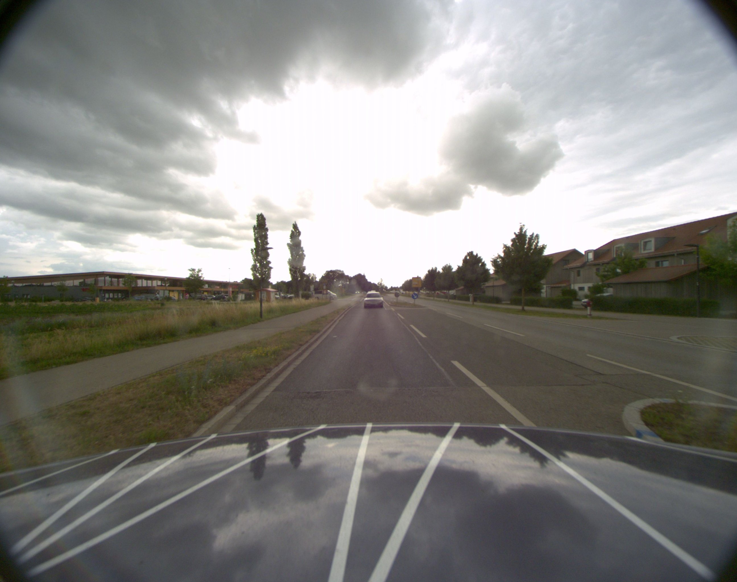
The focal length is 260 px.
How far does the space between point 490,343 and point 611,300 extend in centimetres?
1955

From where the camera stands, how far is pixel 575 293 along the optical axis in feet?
135

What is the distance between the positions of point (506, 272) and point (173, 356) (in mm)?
23187

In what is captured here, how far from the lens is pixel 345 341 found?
343 inches

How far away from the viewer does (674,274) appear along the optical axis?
1840cm

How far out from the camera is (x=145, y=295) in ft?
248

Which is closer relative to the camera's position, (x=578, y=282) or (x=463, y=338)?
(x=463, y=338)

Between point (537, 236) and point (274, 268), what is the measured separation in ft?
151

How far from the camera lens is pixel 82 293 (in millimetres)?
69265

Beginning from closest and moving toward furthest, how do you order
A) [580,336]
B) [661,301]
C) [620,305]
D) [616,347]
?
[616,347] → [580,336] → [661,301] → [620,305]

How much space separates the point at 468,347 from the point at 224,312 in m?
11.3

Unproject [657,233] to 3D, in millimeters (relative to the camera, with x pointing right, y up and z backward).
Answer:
(39817, 8377, -35789)

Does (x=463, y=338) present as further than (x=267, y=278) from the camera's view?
No

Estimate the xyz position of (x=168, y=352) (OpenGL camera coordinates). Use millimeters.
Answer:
(-5778, -1682, -7420)

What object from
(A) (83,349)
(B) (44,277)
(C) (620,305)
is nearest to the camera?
(A) (83,349)

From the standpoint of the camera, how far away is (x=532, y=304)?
30.7 m

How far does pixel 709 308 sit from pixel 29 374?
27.4m

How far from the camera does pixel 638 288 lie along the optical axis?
776 inches

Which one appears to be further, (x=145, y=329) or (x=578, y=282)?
(x=578, y=282)

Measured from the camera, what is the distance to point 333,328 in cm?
1204

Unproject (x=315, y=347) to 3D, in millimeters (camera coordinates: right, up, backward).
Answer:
(-1653, -1618, -7850)

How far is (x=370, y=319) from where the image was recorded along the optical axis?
1537cm

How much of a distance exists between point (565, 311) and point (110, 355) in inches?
1127
